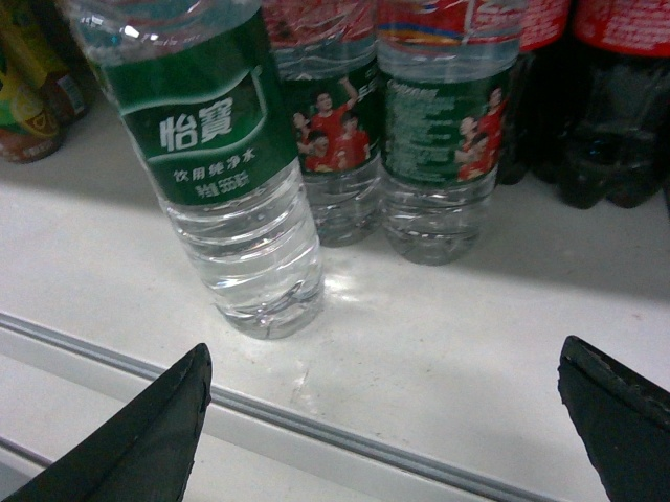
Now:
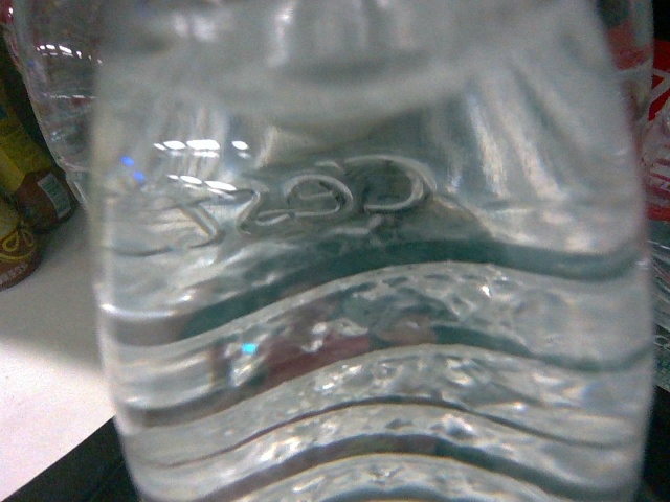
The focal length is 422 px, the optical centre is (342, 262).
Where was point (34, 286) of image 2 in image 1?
[58, 159]
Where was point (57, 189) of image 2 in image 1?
[73, 89]
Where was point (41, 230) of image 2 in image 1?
[62, 119]
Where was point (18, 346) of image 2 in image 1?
[49, 192]
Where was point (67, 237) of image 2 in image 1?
[82, 129]
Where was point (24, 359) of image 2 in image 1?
[53, 198]
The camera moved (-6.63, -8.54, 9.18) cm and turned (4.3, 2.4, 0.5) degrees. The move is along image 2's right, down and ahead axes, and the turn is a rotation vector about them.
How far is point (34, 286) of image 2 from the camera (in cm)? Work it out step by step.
Match in image 1: (58, 159)
Lens distortion: small
Without the rotation = (58, 159) rotated by (-4.3, -2.4, -0.5) degrees = (35, 192)
Parallax in y = 192 - 286 = -94 px
Pixels from centre = 192 - 262 = -70 px
Depth = (focal length × move down - pixels from centre × move ahead) / parallax = (422 × (-8.54) - (-70) × 9.18) / (-94) = (-3603.88 - (-642.6)) / (-94) = -2961.28 / (-94) = 31.5 cm
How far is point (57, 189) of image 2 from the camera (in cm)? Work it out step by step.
Match in image 1: (73, 89)
Lens distortion: small
Without the rotation = (73, 89) rotated by (-4.3, -2.4, -0.5) degrees = (54, 123)
Parallax in y = 123 - 189 = -66 px
Pixels from centre = 123 - 262 = -139 px
Depth = (focal length × move down - pixels from centre × move ahead) / parallax = (422 × (-8.54) - (-139) × 9.18) / (-66) = (-3603.88 - (-1276.02)) / (-66) = -2327.86 / (-66) = 35.3 cm
